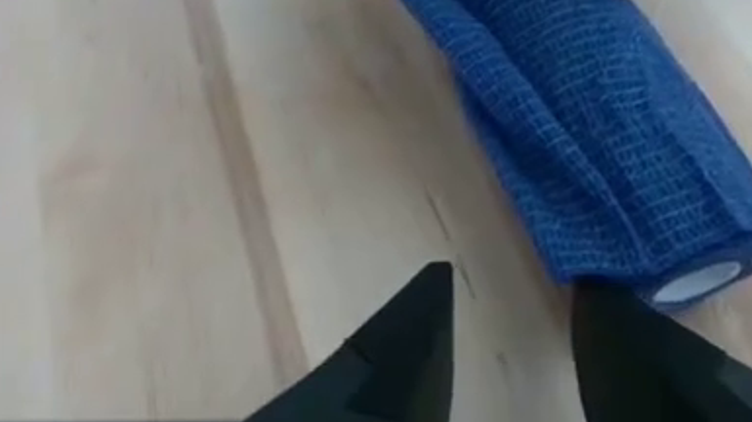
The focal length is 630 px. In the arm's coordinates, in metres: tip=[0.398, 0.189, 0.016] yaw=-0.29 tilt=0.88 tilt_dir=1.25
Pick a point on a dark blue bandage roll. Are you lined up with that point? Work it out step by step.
Dark blue bandage roll: pixel (631, 180)
Going straight down, the gripper lands at: (506, 328)
Offset right in the picture ≈ 0.018 m
Offset up in the picture ≈ 0.015 m
Picture right, in the arm's axes = (cos(yaw), sin(yaw)) = (cos(-0.29), sin(-0.29)) = (0.958, -0.286)
Picture up, in the arm's axes = (-sin(yaw), cos(yaw)) = (0.286, 0.958)
Move = offset right × picture right + offset up × picture up = 0.018 × (0.958, -0.286) + 0.015 × (0.286, 0.958) = (0.022, 0.009) m
New position = tip + move = (0.398, 0.189) + (0.022, 0.009) = (0.420, 0.198) m
Distance to move = √(0.022² + 0.009²) = 0.024 m
Lined up (within 0.02 m)? 0.024 ≥ 0.02, so no
